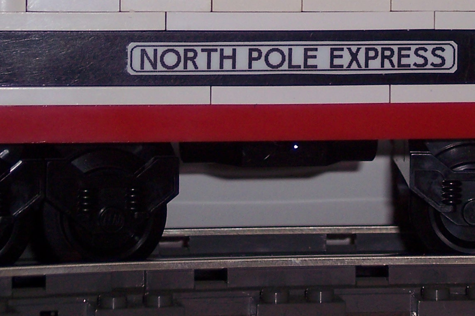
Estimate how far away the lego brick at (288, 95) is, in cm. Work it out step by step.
Edge pixels: (211, 94), (389, 94)
Actual size ≈ 3.2 cm
Size in pixels = 389 − 211 = 178 px
Focal length ≈ 2220 px
Distance = focal length × actual size ÷ size in pixels = 2220 × 3.2 ÷ 178 = 39.9 cm
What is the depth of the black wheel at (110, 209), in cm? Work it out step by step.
Edge pixels: (45, 191), (178, 191)
Actual size ≈ 2.4 cm
Size in pixels = 178 − 45 = 133 px
Distance = focal length × actual size ÷ size in pixels = 2220 × 2.4 ÷ 133 = 40.1 cm
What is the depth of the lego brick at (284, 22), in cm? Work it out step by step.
Edge pixels: (165, 20), (435, 20)
Actual size ≈ 4.8 cm
Size in pixels = 435 − 165 = 270 px
Distance = focal length × actual size ÷ size in pixels = 2220 × 4.8 ÷ 270 = 39.5 cm
